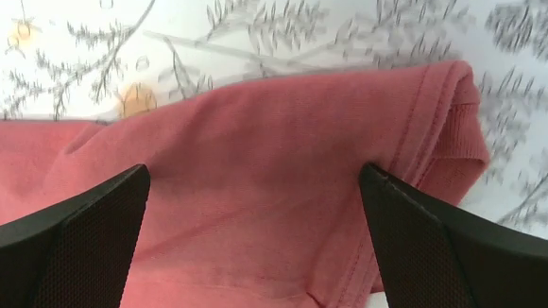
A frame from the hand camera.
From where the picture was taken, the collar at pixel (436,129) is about 5.1 inches away.
